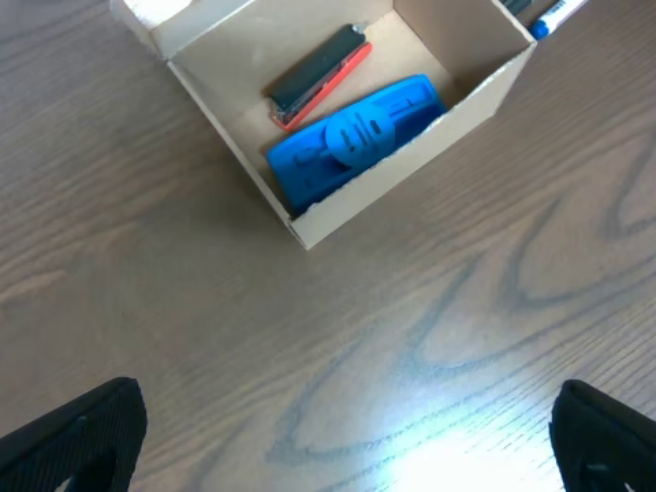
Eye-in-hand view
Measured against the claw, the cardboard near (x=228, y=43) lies left.
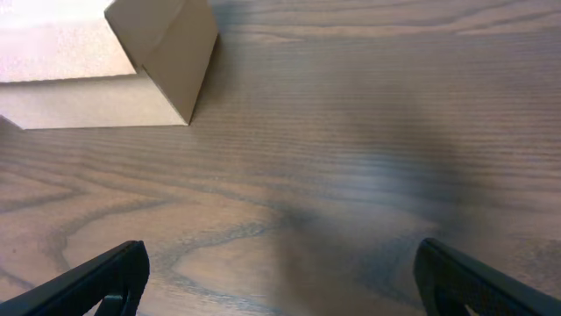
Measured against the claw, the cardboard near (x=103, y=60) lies left.
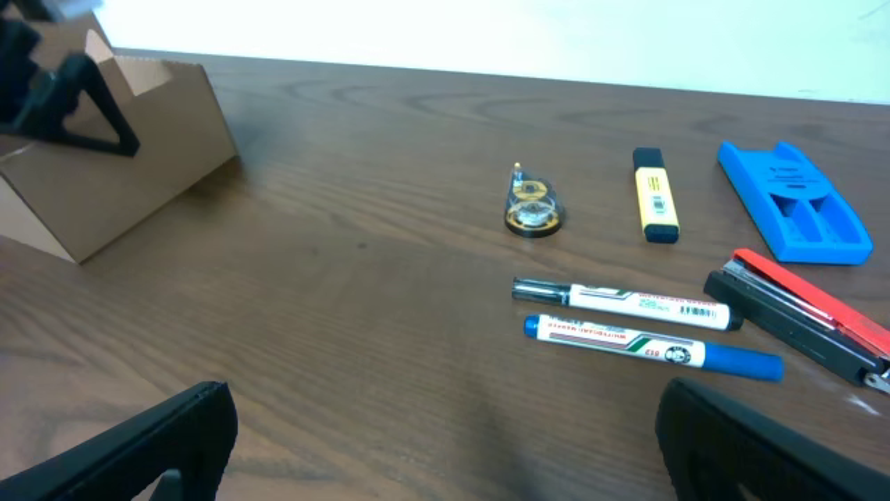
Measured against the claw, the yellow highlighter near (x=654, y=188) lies right.
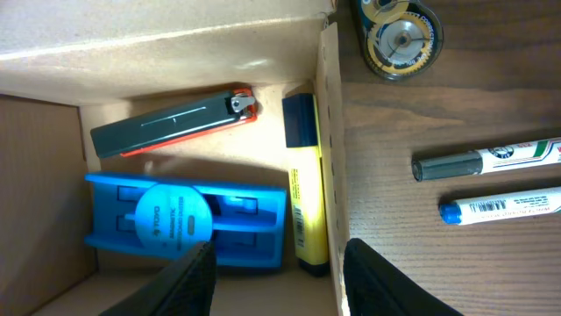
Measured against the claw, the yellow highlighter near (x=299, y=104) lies right.
